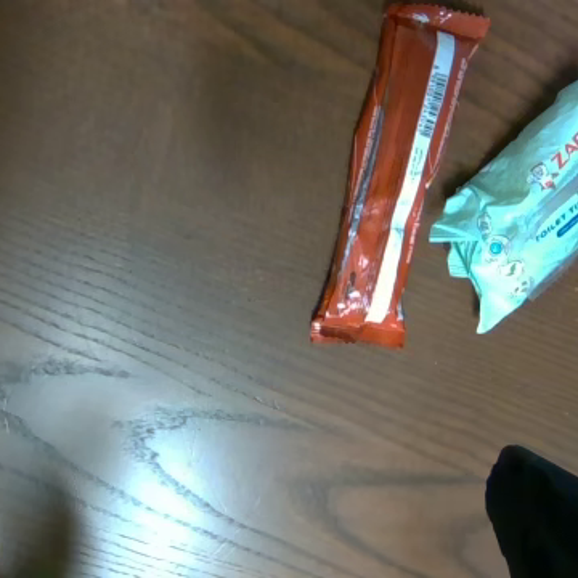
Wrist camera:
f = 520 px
In the gripper frame, the vertical correction needed to align with the teal pack near (575, 169) is 16 millimeters up.
The teal pack near (575, 169) is at a depth of 244 millimeters.
The lateral correction needed for the teal pack near (575, 169) is to the right.
